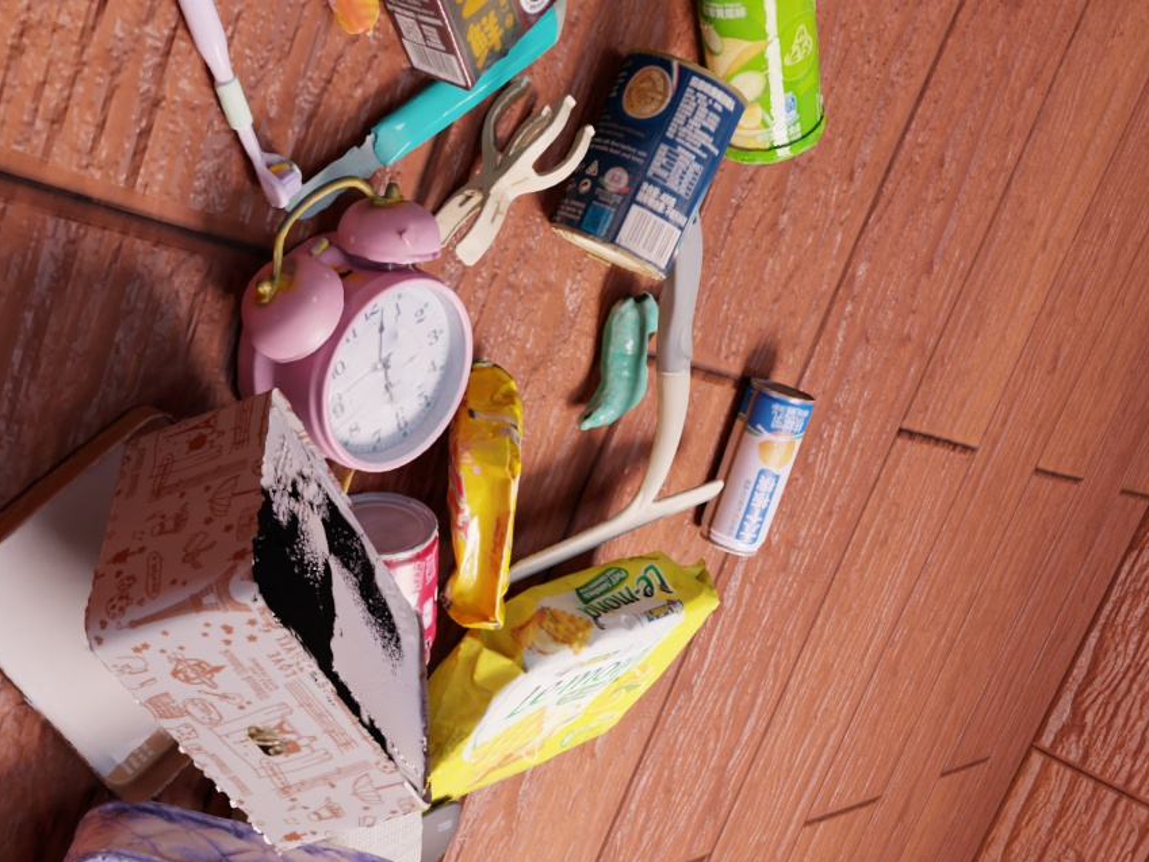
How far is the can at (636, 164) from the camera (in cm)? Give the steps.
Edges: (693, 64), (605, 260)
Physical size ≈ 12.3 cm
Size in the image = √((693 - 605)² + (260 - 64)²) = 215 px
Focal length ≈ 1240 px
Depth = focal length × physical size / size in the image = 1240 × 12.3 / 215 = 70.9 cm
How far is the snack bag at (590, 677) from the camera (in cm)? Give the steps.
Edges: (428, 734), (718, 597)
Physical size ≈ 21.4 cm
Size in the image = √((718 - 428)² + (734 - 597)²) = 321 px
Depth = focal length × physical size / size in the image = 1240 × 21.4 / 321 = 82.7 cm
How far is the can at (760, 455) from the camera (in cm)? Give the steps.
Edges: (784, 384), (729, 552)
Physical size ≈ 14.0 cm
Size in the image = √((784 - 729)² + (552 - 384)²) = 177 px
Depth = focal length × physical size / size in the image = 1240 × 14.0 / 177 = 98.1 cm
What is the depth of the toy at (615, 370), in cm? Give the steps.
Edges: (642, 293), (608, 425)
Physical size ≈ 9.0 cm
Size in the image = √((642 - 608)² + (425 - 293)²) = 136 px
Depth = focal length × physical size / size in the image = 1240 × 9.0 / 136 = 82.1 cm
